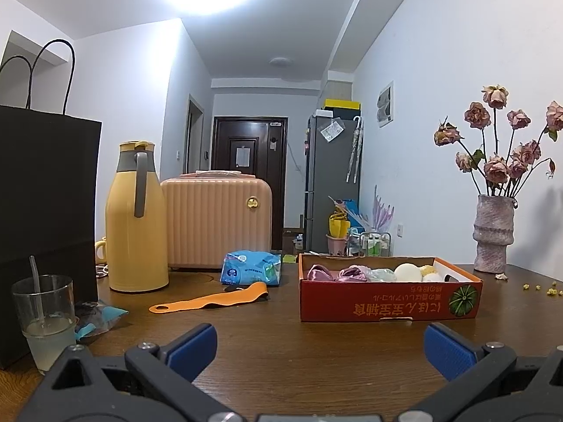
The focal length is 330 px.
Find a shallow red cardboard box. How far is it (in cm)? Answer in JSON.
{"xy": [389, 304], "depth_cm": 52.3}
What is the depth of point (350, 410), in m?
0.29
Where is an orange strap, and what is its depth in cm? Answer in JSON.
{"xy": [210, 302], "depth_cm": 56.8}
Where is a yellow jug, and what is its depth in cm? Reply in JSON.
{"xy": [136, 221], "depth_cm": 56.4}
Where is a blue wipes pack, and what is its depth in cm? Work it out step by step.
Position in the image: (251, 267)
Edges: (221, 268), (280, 268)
Span in the image = 280 - 221 = 59 px
Physical span ~ 13.2 cm
Depth = focal length * physical span / span in the image = 330 * 13.2 / 59 = 73.8 cm
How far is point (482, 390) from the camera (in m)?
0.07
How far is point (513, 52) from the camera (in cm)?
94.7
